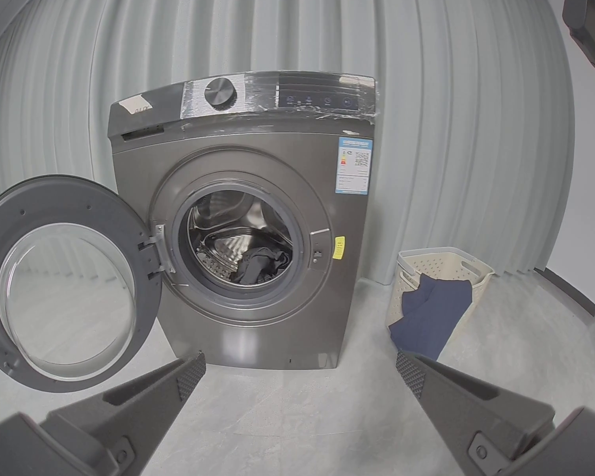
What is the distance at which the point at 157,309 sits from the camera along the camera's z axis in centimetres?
43.5

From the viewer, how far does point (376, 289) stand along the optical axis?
43.14 inches

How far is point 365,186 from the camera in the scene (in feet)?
1.309

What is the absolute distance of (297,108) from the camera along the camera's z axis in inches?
13.24

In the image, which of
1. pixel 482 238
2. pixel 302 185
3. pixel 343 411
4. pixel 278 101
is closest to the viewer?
pixel 278 101

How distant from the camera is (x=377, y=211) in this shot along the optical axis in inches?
40.77

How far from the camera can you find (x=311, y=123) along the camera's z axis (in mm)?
354

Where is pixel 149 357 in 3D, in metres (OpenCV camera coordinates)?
(-0.583, 0.457, 0.610)

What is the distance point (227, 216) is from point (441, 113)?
109.7 cm

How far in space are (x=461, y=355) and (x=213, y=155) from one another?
43.26 inches

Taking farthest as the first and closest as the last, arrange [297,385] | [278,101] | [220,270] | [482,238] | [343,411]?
[482,238], [220,270], [297,385], [343,411], [278,101]

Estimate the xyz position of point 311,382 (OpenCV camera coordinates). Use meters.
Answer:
(0.046, 0.481, 0.588)

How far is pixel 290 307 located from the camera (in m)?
0.516

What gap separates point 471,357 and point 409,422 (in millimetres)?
437

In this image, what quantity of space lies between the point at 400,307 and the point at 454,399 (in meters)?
0.771

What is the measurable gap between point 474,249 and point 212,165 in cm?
146.1

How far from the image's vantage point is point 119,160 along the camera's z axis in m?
0.370

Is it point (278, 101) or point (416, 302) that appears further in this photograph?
point (416, 302)

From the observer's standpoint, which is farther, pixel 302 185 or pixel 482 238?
pixel 482 238

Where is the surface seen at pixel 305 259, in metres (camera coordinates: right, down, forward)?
(0.018, 0.048, 0.468)

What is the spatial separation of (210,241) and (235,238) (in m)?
0.108

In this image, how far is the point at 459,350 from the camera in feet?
2.129

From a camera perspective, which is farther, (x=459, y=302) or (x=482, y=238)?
(x=482, y=238)
